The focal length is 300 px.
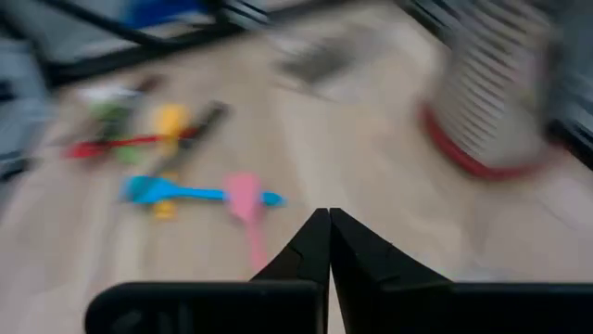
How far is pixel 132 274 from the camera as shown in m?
0.331

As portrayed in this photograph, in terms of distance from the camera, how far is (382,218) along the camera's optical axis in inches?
12.81

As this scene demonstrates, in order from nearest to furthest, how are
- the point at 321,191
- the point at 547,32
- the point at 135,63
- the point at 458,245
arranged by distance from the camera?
the point at 547,32 < the point at 458,245 < the point at 321,191 < the point at 135,63

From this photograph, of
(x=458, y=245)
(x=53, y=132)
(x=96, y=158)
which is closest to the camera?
(x=458, y=245)

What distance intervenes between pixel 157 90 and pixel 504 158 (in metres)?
0.556

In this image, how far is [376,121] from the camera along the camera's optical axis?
419 millimetres

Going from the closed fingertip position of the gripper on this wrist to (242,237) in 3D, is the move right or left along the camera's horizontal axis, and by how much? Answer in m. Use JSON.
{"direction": "left", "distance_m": 0.074}

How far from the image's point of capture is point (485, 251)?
0.285m

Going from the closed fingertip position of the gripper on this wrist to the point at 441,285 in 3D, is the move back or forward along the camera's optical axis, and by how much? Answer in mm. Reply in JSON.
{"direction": "back", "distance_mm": 72}

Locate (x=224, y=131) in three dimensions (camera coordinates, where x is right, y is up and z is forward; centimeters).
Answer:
(-11.3, 5.6, 45.7)

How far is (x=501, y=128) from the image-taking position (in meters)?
0.283

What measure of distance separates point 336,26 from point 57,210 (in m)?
0.567

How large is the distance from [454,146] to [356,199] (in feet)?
0.407

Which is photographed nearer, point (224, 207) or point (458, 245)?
point (458, 245)

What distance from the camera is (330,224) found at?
8.9cm

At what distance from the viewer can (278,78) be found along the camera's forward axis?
52.1 centimetres

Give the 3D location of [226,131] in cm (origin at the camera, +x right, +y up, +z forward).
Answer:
(-11.0, 5.6, 45.6)

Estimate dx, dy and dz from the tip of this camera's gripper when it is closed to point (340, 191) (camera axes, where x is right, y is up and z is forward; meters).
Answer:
(0.039, -0.009, 0.247)

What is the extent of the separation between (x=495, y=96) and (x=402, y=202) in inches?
5.39

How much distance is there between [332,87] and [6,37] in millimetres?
584

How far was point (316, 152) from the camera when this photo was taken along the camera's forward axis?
1.313 feet

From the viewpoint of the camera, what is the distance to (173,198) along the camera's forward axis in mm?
389

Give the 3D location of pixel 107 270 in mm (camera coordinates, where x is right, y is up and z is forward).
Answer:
(-219, -117, 339)

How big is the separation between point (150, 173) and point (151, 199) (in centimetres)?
6.9

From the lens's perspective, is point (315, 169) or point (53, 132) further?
point (53, 132)

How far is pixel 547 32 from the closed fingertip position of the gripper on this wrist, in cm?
24.4
